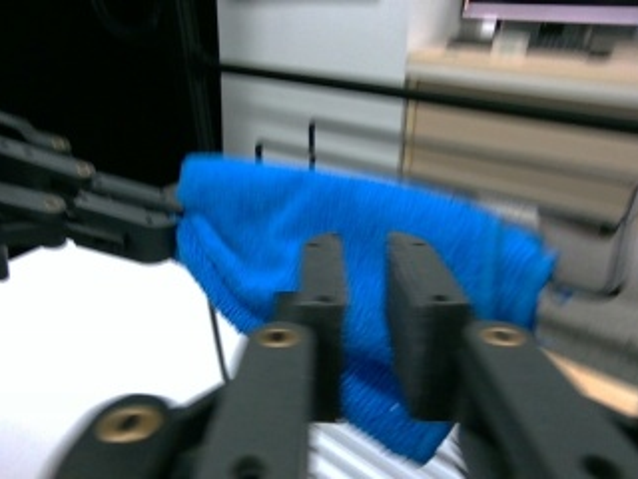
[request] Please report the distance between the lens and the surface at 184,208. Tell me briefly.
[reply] 0.19 m or so.
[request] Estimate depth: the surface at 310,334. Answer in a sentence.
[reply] It's 0.07 m away.
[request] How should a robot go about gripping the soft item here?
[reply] It should pinch the cloth by an edge or corner, close firmly enough that the fabric doesn't slip, and move slowly so it doesn't snag or pull against the other gripper.
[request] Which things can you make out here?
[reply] I can see a blue cloth, dark gripper parts with brass-coloured screws, a white surface, a thin dark bar, and blurry furniture in the background.
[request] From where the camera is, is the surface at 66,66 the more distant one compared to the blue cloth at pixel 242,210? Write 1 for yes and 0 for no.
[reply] 1
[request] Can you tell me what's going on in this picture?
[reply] A dark robotic gripper is in front of a bright blue cloth, while another dark gripper at the left holds the cloth's corner above a white surface.
